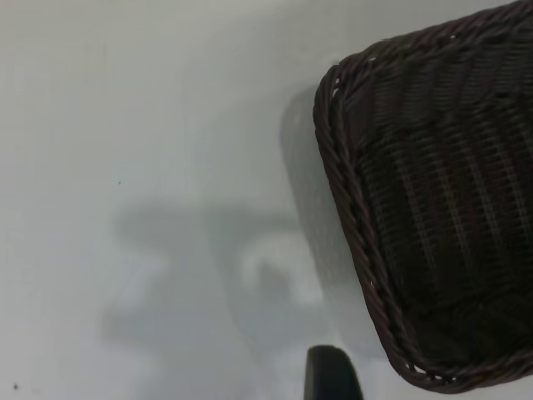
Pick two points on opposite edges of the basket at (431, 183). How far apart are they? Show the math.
True size ≈ 19.8 cm
Edges: (422, 30), (422, 388)
Size in the image = 388 - 30 = 358 px
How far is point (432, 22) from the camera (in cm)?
45.2
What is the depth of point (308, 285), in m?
0.45
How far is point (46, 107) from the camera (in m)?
0.45
